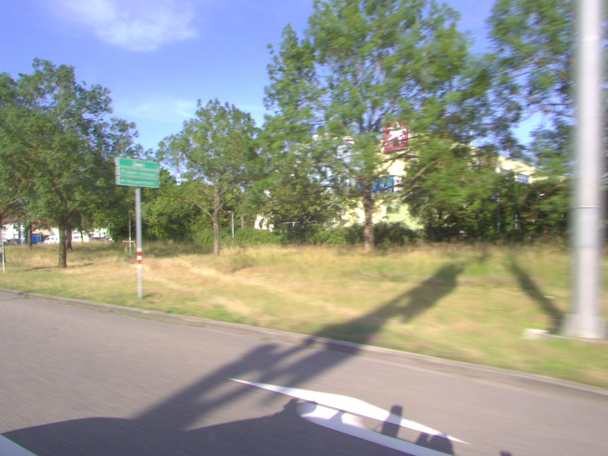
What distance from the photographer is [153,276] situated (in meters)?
14.8

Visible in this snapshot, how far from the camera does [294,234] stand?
34666 mm

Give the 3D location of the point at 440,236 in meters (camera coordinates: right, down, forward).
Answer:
(9.31, 0.60, 26.45)

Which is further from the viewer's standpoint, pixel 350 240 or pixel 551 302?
pixel 350 240

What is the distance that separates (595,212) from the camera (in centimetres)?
533

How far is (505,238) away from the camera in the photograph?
23.6 meters

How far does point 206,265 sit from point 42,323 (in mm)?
8793

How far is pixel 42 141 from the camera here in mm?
17588

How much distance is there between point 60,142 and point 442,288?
15.6 meters

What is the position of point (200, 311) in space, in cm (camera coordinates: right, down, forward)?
(-208, 161, 788)

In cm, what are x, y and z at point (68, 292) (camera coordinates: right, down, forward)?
(-631, 168, 1066)

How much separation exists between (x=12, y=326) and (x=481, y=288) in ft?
32.3

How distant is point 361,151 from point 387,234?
17121 mm

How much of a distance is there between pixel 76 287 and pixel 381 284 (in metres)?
9.09

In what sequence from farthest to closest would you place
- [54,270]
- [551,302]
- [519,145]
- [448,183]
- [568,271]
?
[54,270] → [519,145] → [448,183] → [568,271] → [551,302]

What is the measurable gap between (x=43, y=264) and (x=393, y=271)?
21.0 metres

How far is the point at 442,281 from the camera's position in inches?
401

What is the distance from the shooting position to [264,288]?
1069 centimetres

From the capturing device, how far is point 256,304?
8518mm

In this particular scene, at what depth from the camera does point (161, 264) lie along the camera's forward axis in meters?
18.5

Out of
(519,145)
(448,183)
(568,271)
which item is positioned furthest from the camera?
(519,145)

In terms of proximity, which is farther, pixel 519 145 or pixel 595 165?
pixel 519 145

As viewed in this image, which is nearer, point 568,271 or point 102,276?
point 568,271
